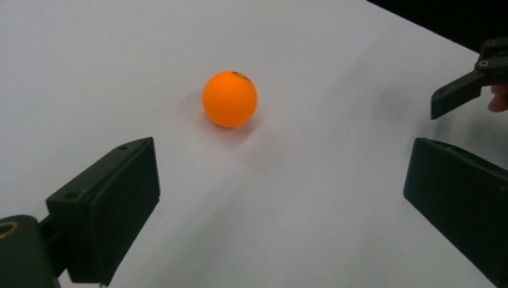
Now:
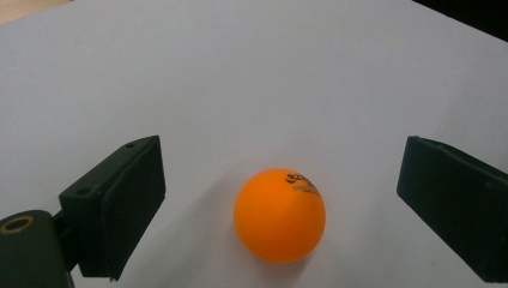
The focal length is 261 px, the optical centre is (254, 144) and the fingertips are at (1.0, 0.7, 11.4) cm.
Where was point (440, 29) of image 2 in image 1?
[360, 9]
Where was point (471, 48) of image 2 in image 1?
[381, 23]
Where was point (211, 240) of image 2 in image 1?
[189, 122]
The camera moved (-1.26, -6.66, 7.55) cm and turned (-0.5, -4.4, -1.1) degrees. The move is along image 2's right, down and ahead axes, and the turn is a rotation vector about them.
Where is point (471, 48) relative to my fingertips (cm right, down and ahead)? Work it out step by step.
Same point in image 1: (381, 23)
Lens distortion: small
Without the rotation = (381, 23) rotated by (0.5, 4.4, 1.1) degrees = (410, 18)
Shift in x = 410 − 471 = -61 px
Pixels from centre = 410 − 254 = 156 px
Depth = (focal length × move right − pixels from centre × move ahead) / shift = (261 × (-1.26) − 156 × 7.55) / (-61) = (-328.86 − 1177.8) / (-61) = -1506.66 / (-61) = 24.7 cm
Right of the camera ≈ 20.8 cm
Down from the camera ≈ -9.2 cm
Offset = (right, down, depth) − fingertips = (20.8, -9.2, 24.7) − (1.0, 0.7, 11.4) = (19.8, -9.9, 13.3) cm
Is that point where the fingertips would close? no
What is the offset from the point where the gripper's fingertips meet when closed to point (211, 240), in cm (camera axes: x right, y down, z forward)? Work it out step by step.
Same point in image 1: (189, 122)
Lens distortion: small
Without the rotation = (189, 122) rotated by (0.5, 4.4, 1.1) degrees = (210, 119)
Shift in y = 119 − 240 = -121 px
Pixels from centre = 119 − 144 = -25 px
Depth = (focal length × move down − pixels from centre × move ahead) / shift = (261 × (-6.66) − (-25) × 7.55) / (-121) = (-1738.26 − (-188.75)) / (-121) = -1549.51 / (-121) = 12.8 cm
Right of the camera = (x − centre x) × depth / focal length = (211 − 254) × 12.8 / 261 = -2.1 cm
Down from the camera = (y − centre y) × depth / focal length = (240 − 144) × 12.8 / 261 = 4.7 cm
Offset = (right, down, depth) − fingertips = (-2.1, 4.7, 12.8) − (1.0, 0.7, 11.4) = (-3.1, 4.0, 1.4) cm
Is that point where the fingertips would close? no
